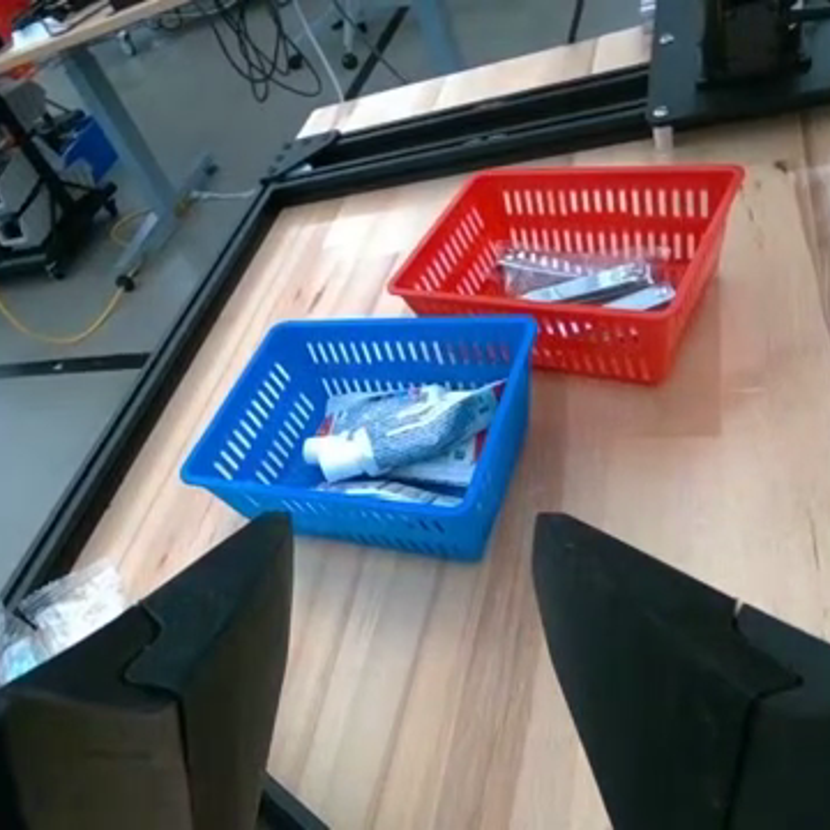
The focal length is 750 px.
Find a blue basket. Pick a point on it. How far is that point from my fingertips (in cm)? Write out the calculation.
Where the fingertips would meet: at (419, 552), depth ≈ 11.0 cm
Blue basket: at (321, 358), depth ≈ 41.9 cm
Forward = object depth - fingertip depth = 41.9 - 11.0 = 30.9 cm
Right of the fingertips ≈ -2.6 cm
Down from the fingertips ≈ -5.5 cm
Total distance = sqrt(forward^2 + right^2 + down^2) = sqrt(30.9^2 + (-2.6)^2 + (-5.5)^2) = 31.5 cm
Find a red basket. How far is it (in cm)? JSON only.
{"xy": [612, 210], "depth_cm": 41.4}
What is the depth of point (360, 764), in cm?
29.1
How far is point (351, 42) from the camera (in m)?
3.458
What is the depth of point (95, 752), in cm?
4.5
